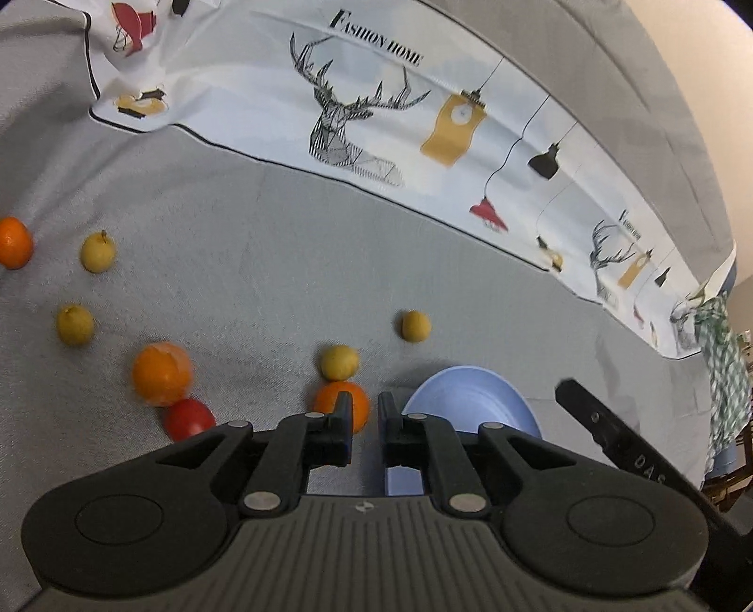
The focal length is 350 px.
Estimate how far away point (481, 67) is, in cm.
36.8
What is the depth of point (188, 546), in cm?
4.4
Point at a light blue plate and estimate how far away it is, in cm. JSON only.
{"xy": [469, 396], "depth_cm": 31.8}
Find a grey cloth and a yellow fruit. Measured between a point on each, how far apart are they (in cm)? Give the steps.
Grey cloth: pixel (252, 264), depth: about 26.9 cm
Yellow fruit: pixel (338, 364), depth: about 25.7 cm
Gap across the image: about 10.5 cm
Depth gap = 26.9 - 25.7 = 1.2 cm
Total distance = sqrt(gap across the image^2 + depth gap^2) = sqrt(10.5^2 + 1.2^2) = 10.6 cm
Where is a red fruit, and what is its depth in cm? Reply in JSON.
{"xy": [187, 417], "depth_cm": 17.8}
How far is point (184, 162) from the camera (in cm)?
26.4
